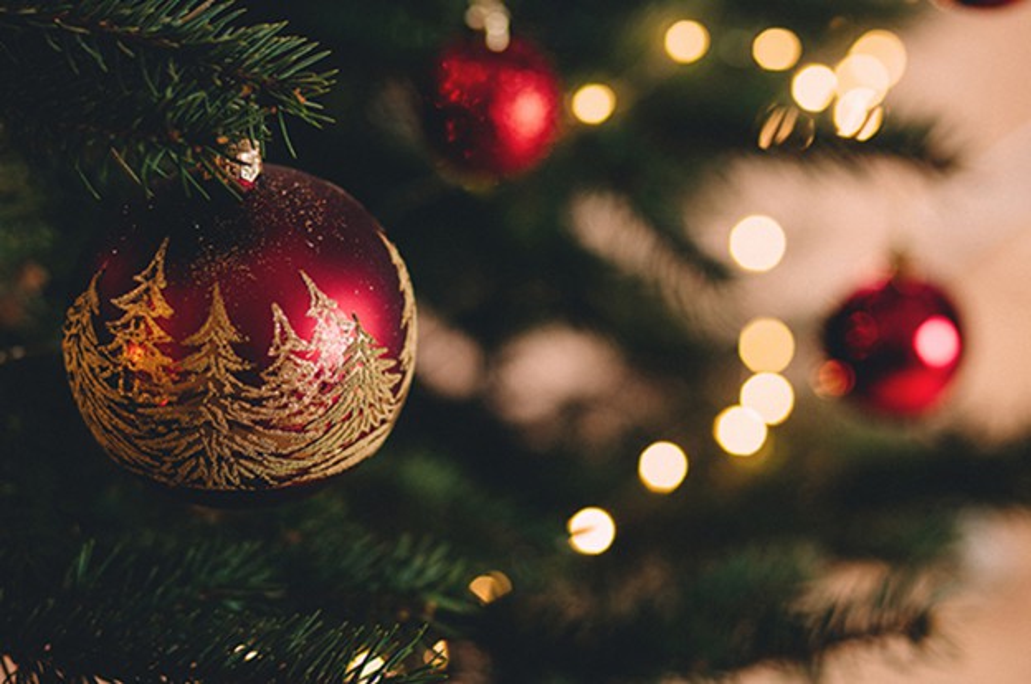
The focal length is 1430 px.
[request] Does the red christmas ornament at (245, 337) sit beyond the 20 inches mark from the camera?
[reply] No.
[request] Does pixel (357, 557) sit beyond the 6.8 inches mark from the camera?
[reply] Yes.
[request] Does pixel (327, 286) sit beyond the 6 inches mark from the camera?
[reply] Yes.
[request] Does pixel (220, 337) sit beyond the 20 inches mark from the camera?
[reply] No.
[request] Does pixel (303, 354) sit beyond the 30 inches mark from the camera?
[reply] No.
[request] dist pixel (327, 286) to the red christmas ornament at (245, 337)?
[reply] Around 2.2 centimeters.
